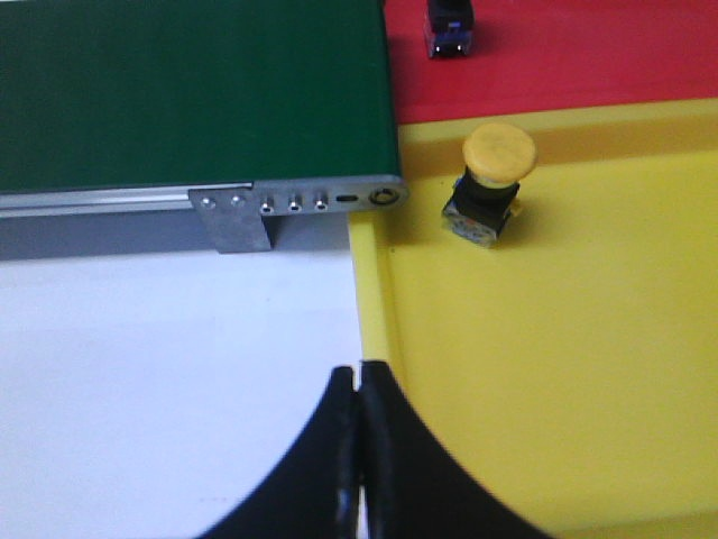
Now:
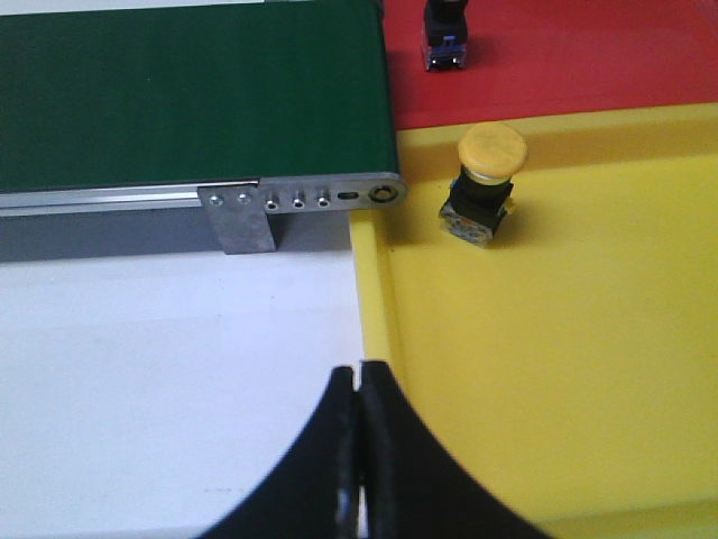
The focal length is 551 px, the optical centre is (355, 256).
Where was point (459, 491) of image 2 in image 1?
on the gripper
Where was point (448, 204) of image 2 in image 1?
[451, 204]
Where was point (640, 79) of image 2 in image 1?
[651, 68]
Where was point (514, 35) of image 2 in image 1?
[521, 20]
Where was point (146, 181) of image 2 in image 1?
[136, 183]
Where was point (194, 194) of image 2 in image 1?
[186, 197]
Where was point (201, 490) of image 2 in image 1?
[196, 499]
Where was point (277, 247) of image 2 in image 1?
[273, 246]
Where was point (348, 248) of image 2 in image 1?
[346, 248]
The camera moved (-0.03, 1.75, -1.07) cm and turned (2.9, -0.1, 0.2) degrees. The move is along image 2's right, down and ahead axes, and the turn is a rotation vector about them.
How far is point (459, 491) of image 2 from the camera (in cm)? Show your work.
In image 1: it moves with the camera, so can't triangulate
Depth by eye ≈ 6.9 cm
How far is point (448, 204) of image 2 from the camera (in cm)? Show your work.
In image 1: (451, 204)
Lens distortion: small
Without the rotation = (451, 204) rotated by (-2.9, 0.1, -0.2) degrees = (452, 232)
Disparity in y = 232 - 204 = 28 px
Pixels from centre = 232 - 256 = -24 px
Depth = (focal length · move down - pixels from centre · move ahead) / disparity = (551 · 1.75 - (-24) · (-1.07)) / 28 = (964.25 - 25.68) / 28 = 938.57 / 28 = 33.5 cm
